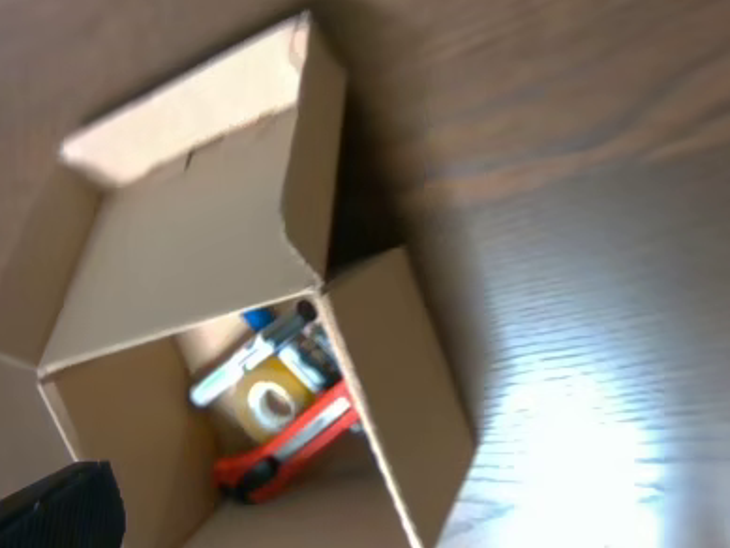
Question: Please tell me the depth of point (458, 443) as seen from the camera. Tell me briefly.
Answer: Relative to the camera, point (458, 443) sits at a depth of 0.339 meters.

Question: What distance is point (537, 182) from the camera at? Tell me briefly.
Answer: The camera is separated from point (537, 182) by 0.308 meters.

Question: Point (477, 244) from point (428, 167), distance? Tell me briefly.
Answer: The estimated distance from point (428, 167) to point (477, 244) is 0.049 meters.

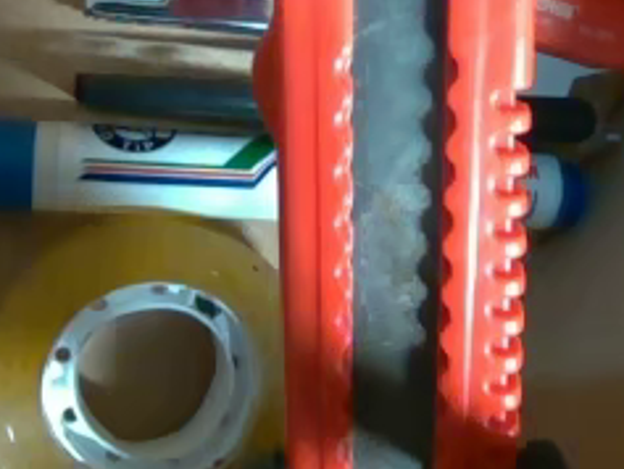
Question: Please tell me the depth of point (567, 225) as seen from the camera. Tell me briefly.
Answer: Relative to the camera, point (567, 225) sits at a depth of 0.170 meters.

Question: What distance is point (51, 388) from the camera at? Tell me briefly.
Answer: The camera is separated from point (51, 388) by 0.143 meters.

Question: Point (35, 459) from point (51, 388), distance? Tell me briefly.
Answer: The estimated distance from point (51, 388) to point (35, 459) is 0.012 meters.

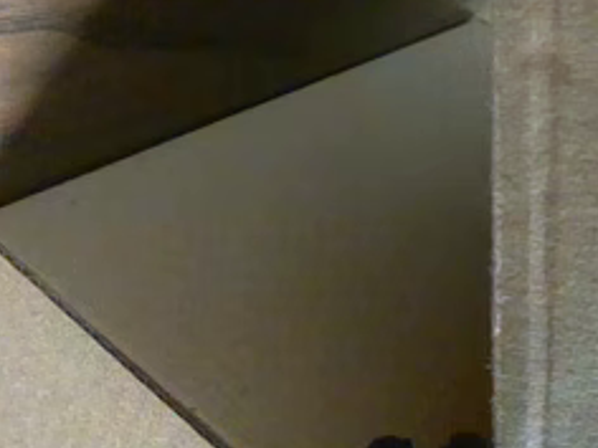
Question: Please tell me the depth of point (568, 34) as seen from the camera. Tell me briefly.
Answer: Relative to the camera, point (568, 34) sits at a depth of 0.066 meters.

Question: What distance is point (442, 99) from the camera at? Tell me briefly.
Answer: The camera is separated from point (442, 99) by 0.209 meters.

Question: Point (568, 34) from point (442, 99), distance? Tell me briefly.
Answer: The estimated distance from point (442, 99) to point (568, 34) is 0.144 meters.

